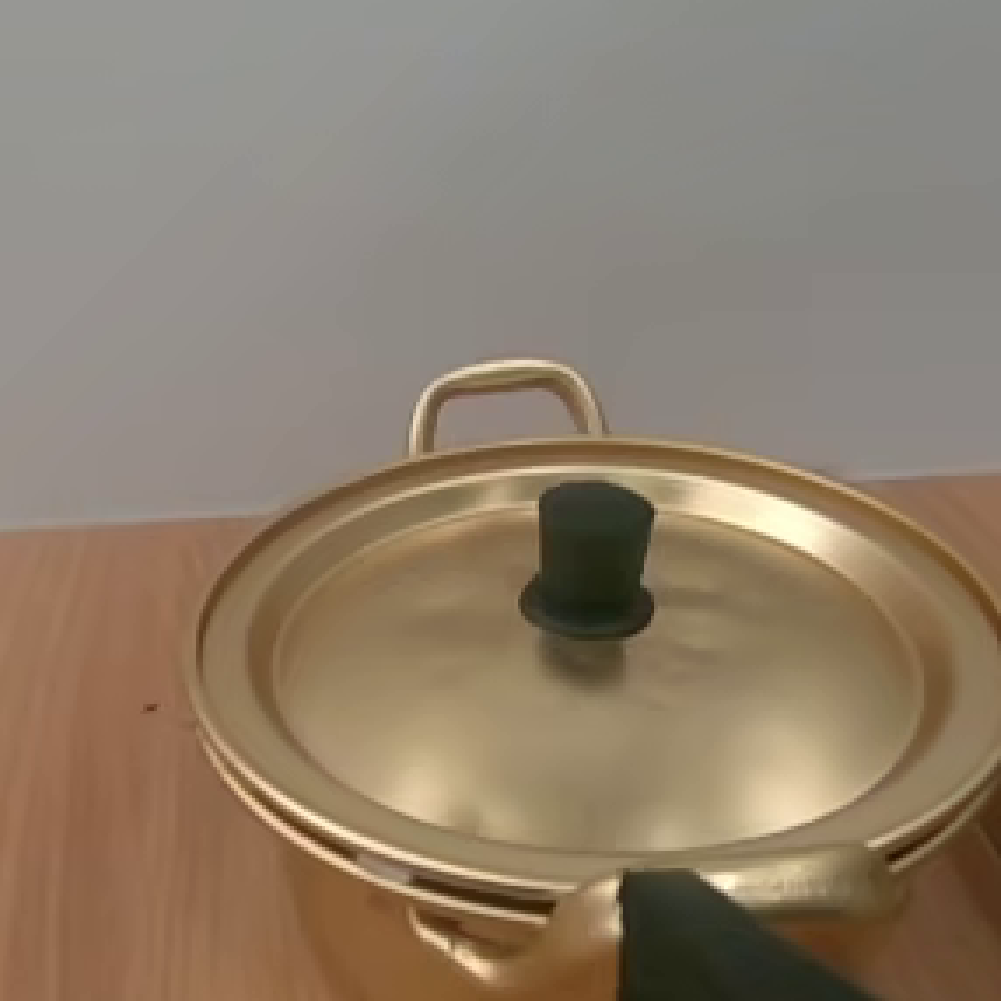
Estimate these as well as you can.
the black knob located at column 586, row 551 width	2.1 centimeters.
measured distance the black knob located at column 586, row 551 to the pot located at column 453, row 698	3.9 centimeters.
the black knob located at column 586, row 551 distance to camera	26.9 centimeters.
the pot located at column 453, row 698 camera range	26.5 centimeters.
